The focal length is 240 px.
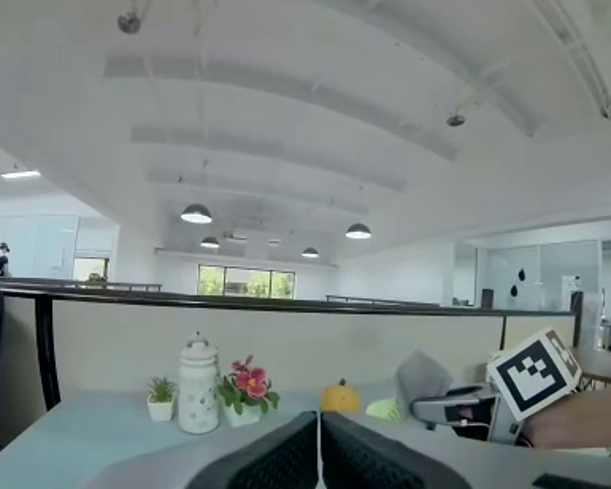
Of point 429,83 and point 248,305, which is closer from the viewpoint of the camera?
point 248,305

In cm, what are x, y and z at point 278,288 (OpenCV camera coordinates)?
(-77.0, 121.9, 664.4)

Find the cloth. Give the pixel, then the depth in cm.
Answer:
(422, 375), 25.8 cm

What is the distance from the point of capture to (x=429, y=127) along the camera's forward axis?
11.323ft

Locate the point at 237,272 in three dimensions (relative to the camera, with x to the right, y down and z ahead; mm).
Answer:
(-1891, 733, 6463)

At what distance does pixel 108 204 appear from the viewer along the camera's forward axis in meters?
3.621

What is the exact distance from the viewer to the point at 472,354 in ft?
2.791

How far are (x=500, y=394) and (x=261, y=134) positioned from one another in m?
4.391

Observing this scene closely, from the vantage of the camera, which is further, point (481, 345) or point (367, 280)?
point (367, 280)

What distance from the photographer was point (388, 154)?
426.3 centimetres

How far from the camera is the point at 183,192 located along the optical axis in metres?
5.296

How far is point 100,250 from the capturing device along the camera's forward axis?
3.919 m

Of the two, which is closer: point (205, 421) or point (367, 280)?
point (205, 421)

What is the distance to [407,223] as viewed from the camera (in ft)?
16.959

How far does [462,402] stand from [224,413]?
0.452 m

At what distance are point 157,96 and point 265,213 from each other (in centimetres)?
393.3

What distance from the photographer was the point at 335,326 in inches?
26.27

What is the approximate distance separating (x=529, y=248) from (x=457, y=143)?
2.683 meters
